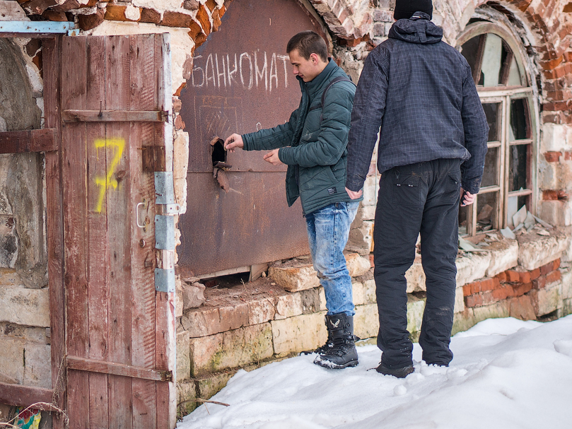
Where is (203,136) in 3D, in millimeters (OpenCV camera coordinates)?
(-477, -448, 4465)

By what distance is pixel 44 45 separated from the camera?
3.73 m

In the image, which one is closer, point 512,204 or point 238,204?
point 238,204

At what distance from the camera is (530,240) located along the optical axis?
6578 mm

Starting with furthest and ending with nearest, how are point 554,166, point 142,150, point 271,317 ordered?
point 554,166 > point 271,317 > point 142,150

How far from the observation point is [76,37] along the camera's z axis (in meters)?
3.58

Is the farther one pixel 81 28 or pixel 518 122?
pixel 518 122

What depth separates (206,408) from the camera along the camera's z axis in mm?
3974

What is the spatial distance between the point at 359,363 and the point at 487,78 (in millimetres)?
3234

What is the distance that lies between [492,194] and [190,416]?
368 cm

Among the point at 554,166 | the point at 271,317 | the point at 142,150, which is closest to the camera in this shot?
the point at 142,150

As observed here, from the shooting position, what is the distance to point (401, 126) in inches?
145

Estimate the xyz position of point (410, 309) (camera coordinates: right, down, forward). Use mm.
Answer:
(860, 662, 5493)

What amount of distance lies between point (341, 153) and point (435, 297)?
85 centimetres

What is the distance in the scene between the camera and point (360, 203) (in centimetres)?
530

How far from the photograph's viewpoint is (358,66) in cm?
515

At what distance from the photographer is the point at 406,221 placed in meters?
3.71

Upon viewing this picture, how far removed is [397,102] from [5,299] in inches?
90.7

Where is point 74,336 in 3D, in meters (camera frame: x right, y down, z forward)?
(-1.03, 0.59, 3.76)

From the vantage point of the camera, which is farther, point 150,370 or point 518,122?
point 518,122

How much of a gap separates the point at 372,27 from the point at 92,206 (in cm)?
245

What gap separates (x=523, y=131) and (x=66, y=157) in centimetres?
449

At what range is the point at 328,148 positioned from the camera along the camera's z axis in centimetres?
389
